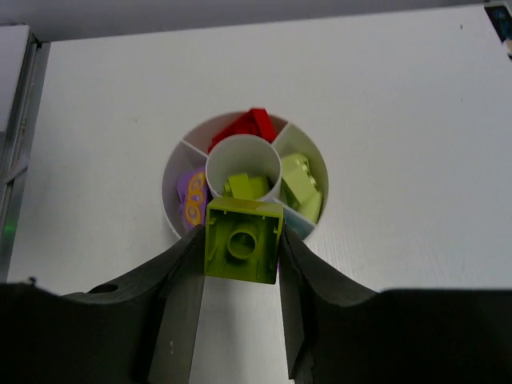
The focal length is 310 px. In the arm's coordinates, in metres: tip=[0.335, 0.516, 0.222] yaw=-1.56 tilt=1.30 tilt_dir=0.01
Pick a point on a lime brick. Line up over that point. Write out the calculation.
Lime brick: pixel (242, 240)
Going straight down, the gripper lands at: (242, 231)
Offset right in the image ≈ 0.001 m
Offset up in the image ≈ -0.008 m
Image right, in the arm's axes = (cos(yaw), sin(yaw)) = (cos(-1.56), sin(-1.56)) = (0.011, -1.000)
Image up, in the arm's axes = (-sin(yaw), cos(yaw)) = (1.000, 0.011)
Move = offset right × image right + offset up × image up = 0.001 × (0.011, -1.000) + (-0.008) × (1.000, 0.011) = (-0.008, -0.001) m
Target = tip + move = (0.335, 0.516) + (-0.008, -0.001) = (0.327, 0.515) m
Distance to move = √((-0.008)² + (-0.001)²) = 0.008 m
Lined up already (within 0.02 m)? 0.008 < 0.02, so yes
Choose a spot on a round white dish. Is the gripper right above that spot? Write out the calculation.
Round white dish: pixel (174, 172)
Going straight down, the gripper lands at: (242, 231)
Offset right in the image ≈ -0.070 m
Offset up in the image ≈ 0.092 m
Image right, in the arm's axes = (cos(yaw), sin(yaw)) = (cos(-1.56), sin(-1.56)) = (0.011, -1.000)
Image up, in the arm's axes = (-sin(yaw), cos(yaw)) = (1.000, 0.011)
Move = offset right × image right + offset up × image up = -0.070 × (0.011, -1.000) + 0.092 × (1.000, 0.011) = (0.091, 0.071) m
Target = tip + move = (0.335, 0.516) + (0.091, 0.071) = (0.426, 0.587) m
Distance to move = √(0.091² + 0.071²) = 0.115 m
Lined up (within 0.02 m)? 0.115 ≥ 0.02, so no
